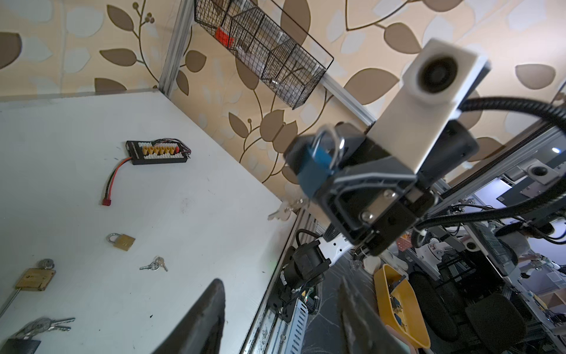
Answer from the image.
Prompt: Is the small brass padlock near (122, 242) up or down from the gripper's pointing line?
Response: down

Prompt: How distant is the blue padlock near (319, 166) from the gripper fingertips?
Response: 6.1 cm

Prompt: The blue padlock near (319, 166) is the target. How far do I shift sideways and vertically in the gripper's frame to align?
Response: right 2.1 cm, then up 4.5 cm

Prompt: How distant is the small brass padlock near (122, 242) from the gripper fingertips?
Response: 43.1 cm

